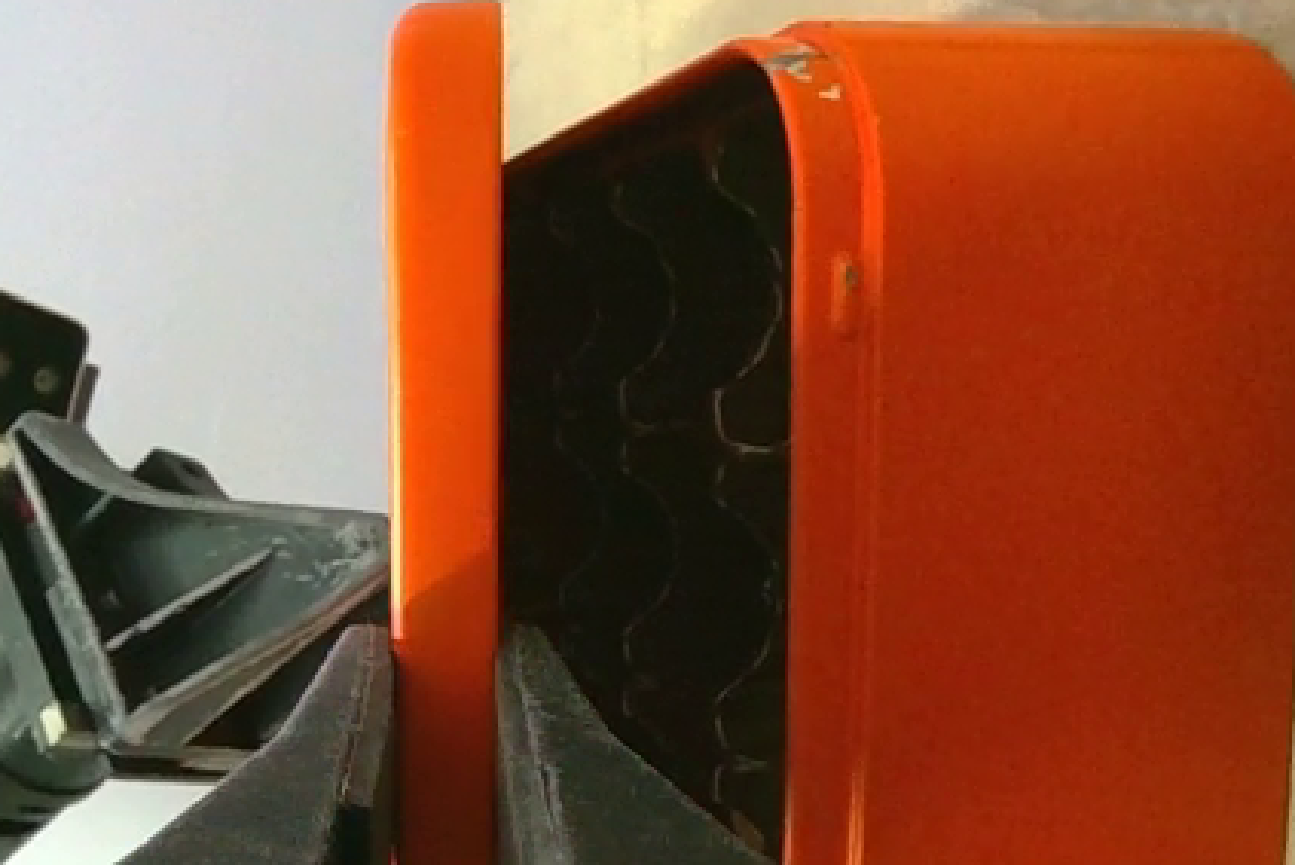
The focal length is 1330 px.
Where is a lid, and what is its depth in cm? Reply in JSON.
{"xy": [438, 218], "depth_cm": 12.2}
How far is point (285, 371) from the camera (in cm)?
63.9
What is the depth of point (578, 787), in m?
0.095
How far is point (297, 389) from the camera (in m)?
0.641
